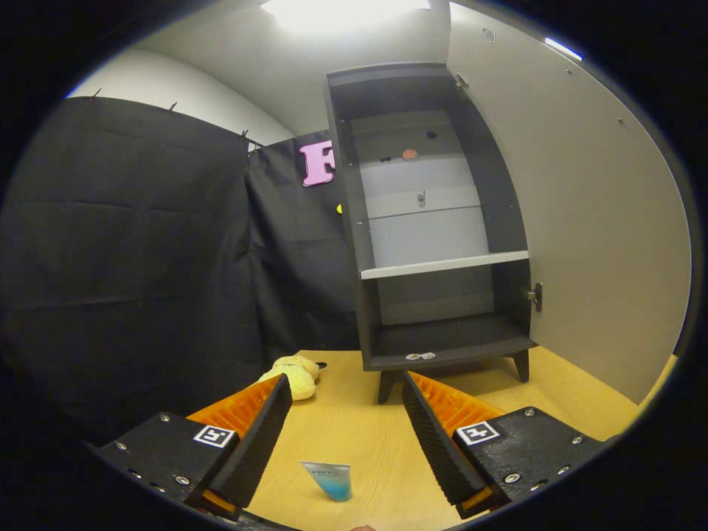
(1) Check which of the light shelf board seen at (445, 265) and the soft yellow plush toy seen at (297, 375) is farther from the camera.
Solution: the soft yellow plush toy
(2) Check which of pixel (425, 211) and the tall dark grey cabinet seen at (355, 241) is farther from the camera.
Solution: pixel (425, 211)
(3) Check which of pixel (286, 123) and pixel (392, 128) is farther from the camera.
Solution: pixel (286, 123)
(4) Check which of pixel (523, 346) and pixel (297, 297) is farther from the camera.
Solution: pixel (297, 297)
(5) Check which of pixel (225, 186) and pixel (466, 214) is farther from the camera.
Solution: pixel (225, 186)
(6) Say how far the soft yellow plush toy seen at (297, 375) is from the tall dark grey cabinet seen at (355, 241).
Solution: 348 millimetres
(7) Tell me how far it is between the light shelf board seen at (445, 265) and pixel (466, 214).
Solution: 344 millimetres
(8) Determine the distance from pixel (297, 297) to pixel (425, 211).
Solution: 648 millimetres
